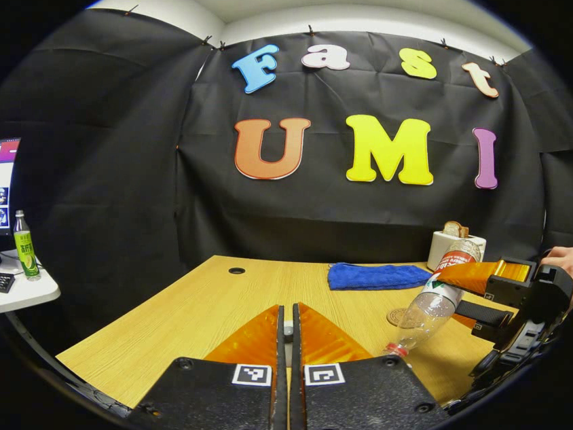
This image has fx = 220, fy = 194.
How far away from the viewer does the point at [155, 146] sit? 74.3 cm
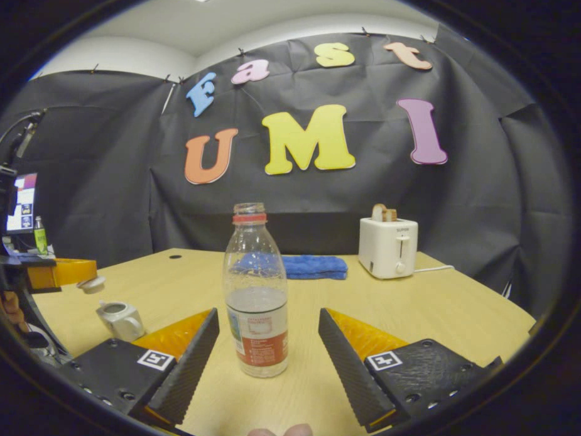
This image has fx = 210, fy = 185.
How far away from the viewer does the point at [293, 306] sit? 36.4 cm
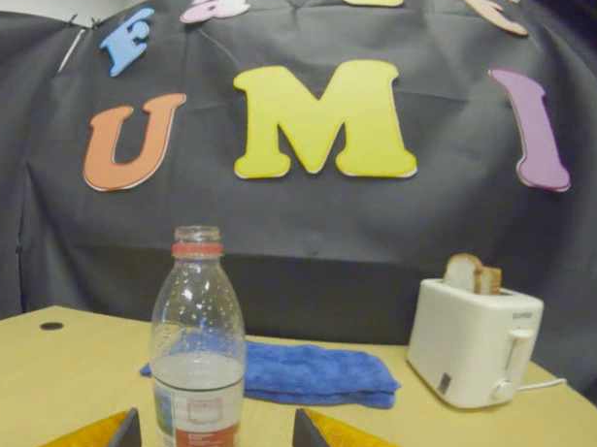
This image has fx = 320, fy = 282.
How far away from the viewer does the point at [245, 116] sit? 66.9 cm
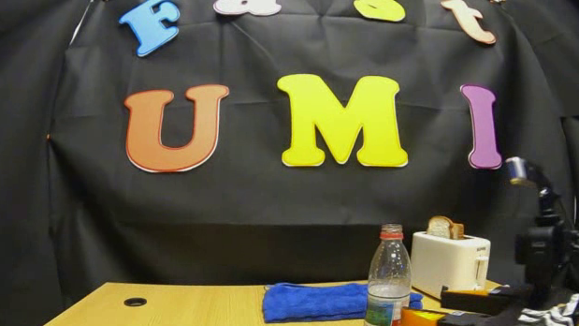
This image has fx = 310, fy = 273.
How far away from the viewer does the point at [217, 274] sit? 70.6 cm
